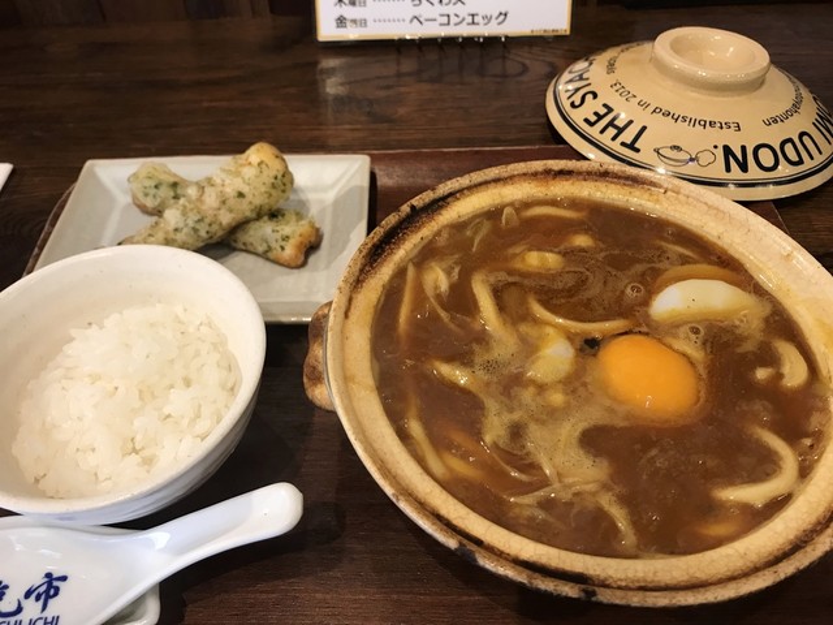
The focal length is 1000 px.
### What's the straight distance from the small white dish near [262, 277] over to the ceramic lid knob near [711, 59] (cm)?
Estimated: 26.4 centimeters.

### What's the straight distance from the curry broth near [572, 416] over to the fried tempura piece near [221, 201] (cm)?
Estimated: 21.8 centimeters.

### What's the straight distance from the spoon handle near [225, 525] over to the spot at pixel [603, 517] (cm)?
Estimated: 13.7 centimeters.

